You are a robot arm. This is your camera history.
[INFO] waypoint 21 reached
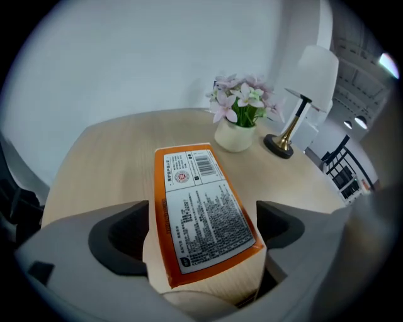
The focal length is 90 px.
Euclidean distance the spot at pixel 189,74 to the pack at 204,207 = 52.8 centimeters
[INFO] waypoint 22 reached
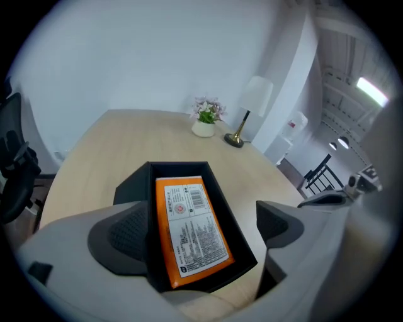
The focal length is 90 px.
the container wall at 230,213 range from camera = 13.2 centimeters
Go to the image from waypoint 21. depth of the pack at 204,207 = 7.9 centimeters
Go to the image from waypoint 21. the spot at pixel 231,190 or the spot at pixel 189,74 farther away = the spot at pixel 189,74
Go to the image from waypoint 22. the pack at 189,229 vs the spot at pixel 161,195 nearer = the pack at 189,229
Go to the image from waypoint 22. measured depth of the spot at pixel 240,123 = 104.4 centimeters
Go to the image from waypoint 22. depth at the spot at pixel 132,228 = 6.4 centimeters
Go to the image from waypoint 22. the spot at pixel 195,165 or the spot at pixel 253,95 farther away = the spot at pixel 253,95
